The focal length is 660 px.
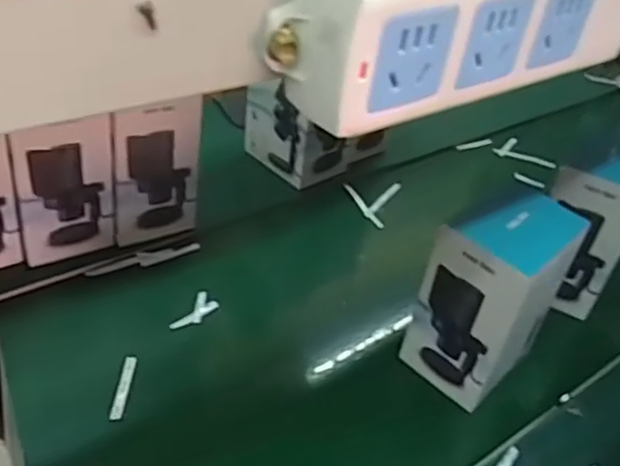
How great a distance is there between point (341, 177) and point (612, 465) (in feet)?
2.060

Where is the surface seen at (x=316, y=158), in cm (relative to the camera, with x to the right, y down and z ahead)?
(1.2, -12.5, 109.0)

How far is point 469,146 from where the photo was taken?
1.302 metres

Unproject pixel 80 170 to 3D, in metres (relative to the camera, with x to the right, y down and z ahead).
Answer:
(-0.293, -0.080, 0.849)

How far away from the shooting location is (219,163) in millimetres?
1262

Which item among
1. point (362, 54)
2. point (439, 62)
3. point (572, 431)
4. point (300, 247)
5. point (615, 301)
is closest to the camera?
point (362, 54)

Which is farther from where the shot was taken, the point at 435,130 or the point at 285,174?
the point at 435,130

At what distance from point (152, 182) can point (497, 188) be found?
0.699 m

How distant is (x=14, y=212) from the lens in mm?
844

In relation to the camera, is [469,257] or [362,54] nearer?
[362,54]

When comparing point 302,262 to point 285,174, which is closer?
point 285,174

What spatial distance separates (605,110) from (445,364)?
1.018 meters

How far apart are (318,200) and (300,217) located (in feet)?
0.192

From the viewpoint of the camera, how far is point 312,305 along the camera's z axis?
1.265m

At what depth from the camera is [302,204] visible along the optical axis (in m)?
1.207

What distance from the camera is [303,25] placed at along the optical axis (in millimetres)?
205

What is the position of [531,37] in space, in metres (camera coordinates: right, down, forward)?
(0.085, -0.075, 0.246)

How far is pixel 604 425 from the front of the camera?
82.4 centimetres

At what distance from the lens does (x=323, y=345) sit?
1264 mm

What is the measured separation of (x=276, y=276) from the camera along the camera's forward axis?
1.290 m

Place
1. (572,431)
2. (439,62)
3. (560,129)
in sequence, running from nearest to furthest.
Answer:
(439,62) → (572,431) → (560,129)

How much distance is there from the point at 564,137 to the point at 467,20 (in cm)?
136.4

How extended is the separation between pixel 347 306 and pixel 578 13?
987mm
